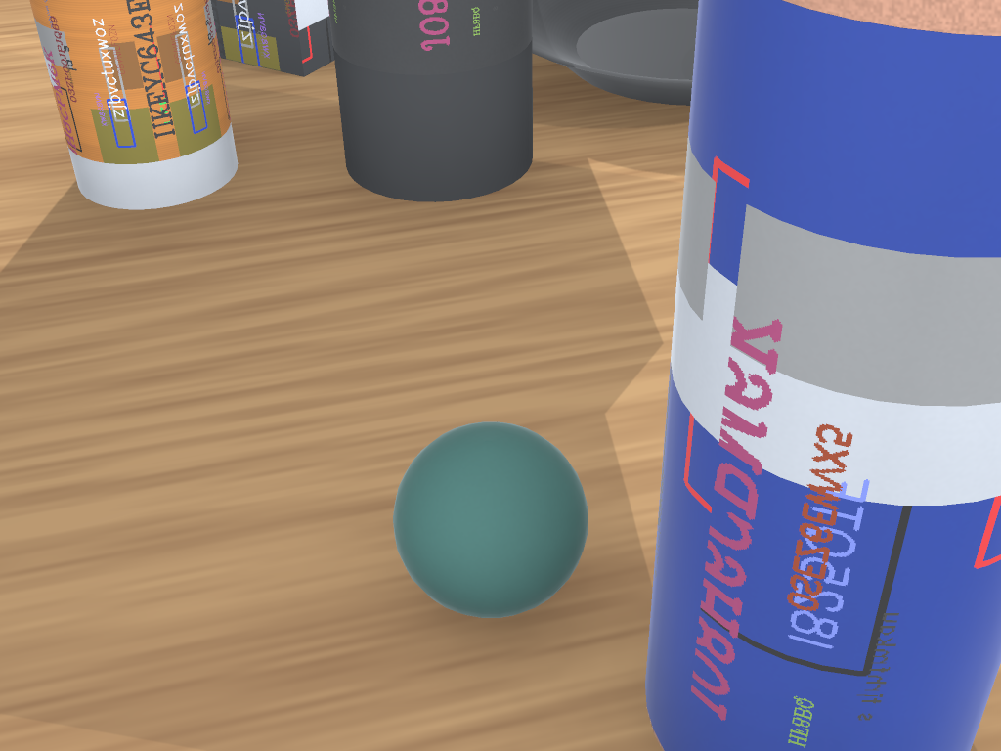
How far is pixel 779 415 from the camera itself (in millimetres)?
137

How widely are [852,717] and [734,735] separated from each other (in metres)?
0.019

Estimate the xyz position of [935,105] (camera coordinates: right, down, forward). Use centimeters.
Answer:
(4.0, -2.5, 10.9)

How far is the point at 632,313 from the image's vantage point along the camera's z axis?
30.4cm

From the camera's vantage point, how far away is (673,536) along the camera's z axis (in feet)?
0.548

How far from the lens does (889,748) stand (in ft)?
0.539

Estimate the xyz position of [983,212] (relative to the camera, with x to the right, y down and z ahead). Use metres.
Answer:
(0.047, -0.016, 0.114)

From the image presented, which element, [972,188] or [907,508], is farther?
[907,508]

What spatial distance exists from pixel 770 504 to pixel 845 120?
0.051m

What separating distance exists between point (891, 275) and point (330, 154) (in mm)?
286

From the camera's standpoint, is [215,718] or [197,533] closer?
[215,718]

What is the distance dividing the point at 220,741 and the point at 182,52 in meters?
0.209

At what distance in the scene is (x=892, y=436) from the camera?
132mm

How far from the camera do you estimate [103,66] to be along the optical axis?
0.328 meters

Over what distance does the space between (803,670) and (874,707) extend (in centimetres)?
1.1

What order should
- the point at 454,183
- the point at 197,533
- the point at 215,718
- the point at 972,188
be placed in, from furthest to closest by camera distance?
the point at 454,183
the point at 197,533
the point at 215,718
the point at 972,188

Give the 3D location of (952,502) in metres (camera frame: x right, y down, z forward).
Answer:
(0.052, 0.015, 0.137)

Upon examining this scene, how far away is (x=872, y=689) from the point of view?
6.16 inches

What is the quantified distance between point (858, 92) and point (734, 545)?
0.064 meters

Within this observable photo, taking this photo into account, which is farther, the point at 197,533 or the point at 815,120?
the point at 197,533

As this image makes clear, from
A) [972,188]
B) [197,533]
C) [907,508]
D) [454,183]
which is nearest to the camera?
[972,188]

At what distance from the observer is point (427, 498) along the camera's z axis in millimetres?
204

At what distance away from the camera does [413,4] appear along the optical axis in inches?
12.57
